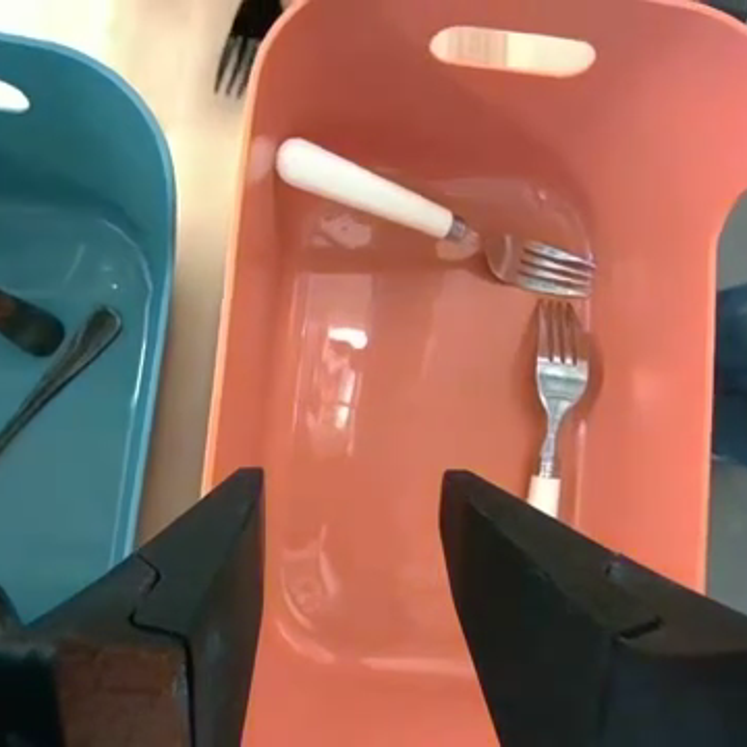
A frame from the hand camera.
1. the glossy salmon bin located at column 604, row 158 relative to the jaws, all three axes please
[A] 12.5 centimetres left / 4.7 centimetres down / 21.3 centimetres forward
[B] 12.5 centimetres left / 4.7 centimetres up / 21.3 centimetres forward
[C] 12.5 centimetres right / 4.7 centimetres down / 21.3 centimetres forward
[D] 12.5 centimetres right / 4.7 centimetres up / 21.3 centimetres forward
D
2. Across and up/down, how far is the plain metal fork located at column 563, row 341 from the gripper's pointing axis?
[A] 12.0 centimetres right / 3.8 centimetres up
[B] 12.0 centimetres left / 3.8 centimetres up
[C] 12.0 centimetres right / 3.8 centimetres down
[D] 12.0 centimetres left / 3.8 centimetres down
C
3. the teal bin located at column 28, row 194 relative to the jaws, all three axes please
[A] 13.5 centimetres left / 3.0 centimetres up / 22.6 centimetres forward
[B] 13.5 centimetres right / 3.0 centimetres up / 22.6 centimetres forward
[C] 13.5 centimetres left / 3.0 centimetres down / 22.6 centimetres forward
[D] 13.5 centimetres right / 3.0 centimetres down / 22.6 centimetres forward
A
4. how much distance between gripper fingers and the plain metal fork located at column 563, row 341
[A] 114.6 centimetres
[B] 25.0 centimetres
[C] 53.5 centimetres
B
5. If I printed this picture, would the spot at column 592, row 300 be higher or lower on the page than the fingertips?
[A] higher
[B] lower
A
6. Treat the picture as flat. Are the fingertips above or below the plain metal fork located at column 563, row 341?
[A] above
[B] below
B
